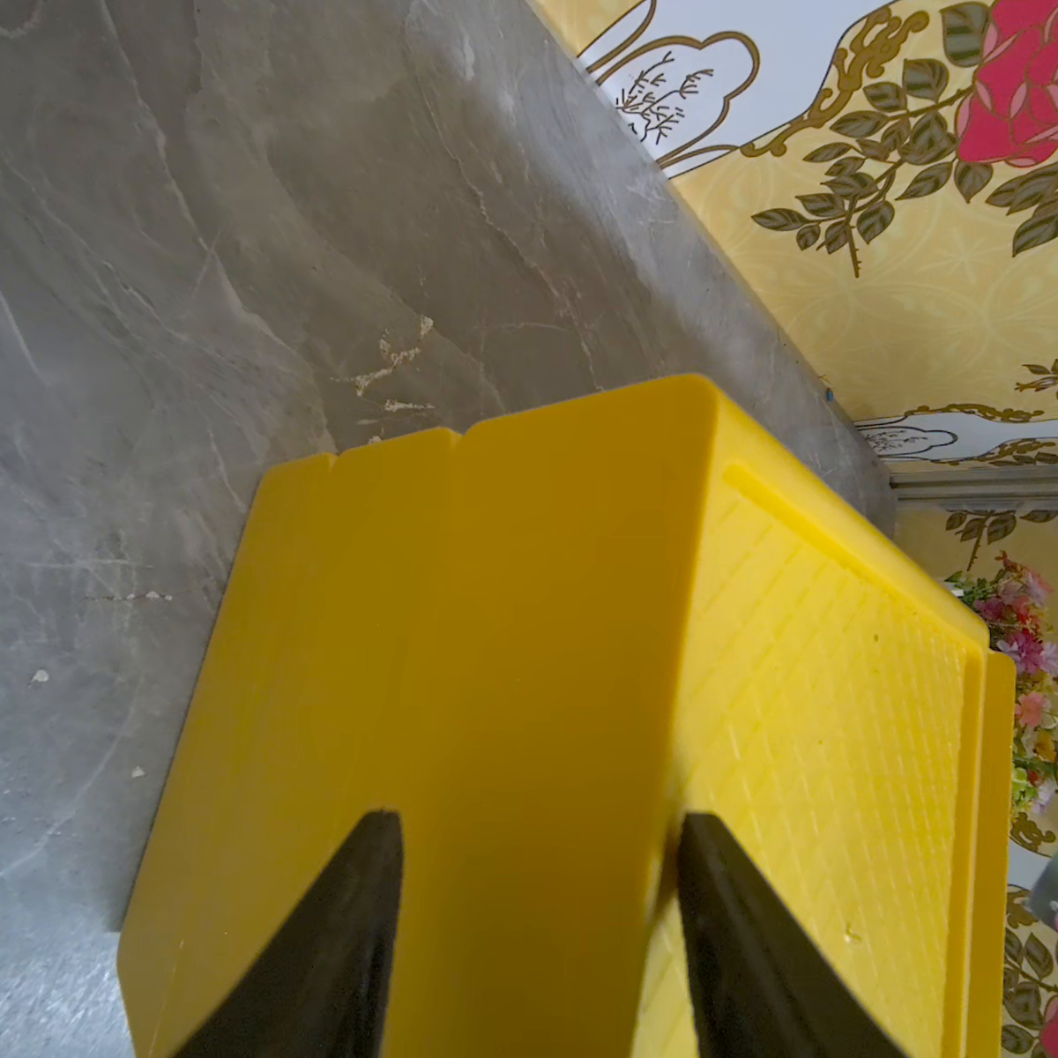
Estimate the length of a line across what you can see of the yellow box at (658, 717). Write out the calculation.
True span: about 30.5 cm
Opposite edges: (188, 717), (1007, 717)
Span in pixels = 1007 - 188 = 819 px
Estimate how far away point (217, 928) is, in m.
0.162
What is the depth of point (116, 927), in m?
0.226
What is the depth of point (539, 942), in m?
0.083
